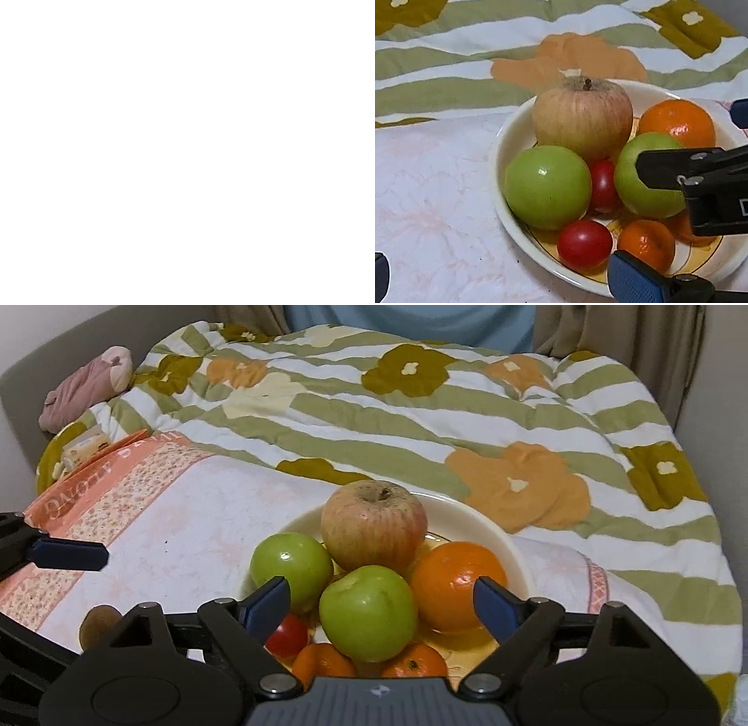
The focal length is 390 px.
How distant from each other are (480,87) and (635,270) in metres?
0.575

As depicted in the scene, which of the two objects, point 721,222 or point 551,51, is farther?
point 551,51

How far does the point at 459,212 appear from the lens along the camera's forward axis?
0.896ft

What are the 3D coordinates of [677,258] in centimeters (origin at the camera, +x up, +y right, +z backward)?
(-7.1, 8.0, -25.1)

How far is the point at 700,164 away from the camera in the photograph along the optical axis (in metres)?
0.144

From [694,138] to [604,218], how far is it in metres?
0.087

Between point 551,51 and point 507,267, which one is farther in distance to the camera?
point 551,51

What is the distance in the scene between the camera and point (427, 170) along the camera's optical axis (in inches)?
11.80

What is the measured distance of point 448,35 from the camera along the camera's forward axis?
75.7 centimetres

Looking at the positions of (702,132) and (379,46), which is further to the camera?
(379,46)

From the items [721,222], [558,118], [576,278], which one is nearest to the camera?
[721,222]

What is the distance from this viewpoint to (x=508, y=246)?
25.8 cm

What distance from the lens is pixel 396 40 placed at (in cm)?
75.4

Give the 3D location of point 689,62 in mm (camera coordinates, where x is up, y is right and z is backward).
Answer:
(179, 262, -752)

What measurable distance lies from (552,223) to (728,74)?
1.957 ft

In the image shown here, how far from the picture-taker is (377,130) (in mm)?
338

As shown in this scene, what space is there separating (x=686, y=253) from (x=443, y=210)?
176 mm

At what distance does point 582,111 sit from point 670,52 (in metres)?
0.572

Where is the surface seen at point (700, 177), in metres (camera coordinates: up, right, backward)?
(-0.009, 0.052, -0.139)

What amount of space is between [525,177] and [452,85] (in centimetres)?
46.4

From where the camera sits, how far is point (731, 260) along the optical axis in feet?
0.725

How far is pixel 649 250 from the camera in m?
0.222

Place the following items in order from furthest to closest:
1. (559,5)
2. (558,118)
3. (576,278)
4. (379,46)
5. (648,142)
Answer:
(559,5)
(379,46)
(558,118)
(648,142)
(576,278)
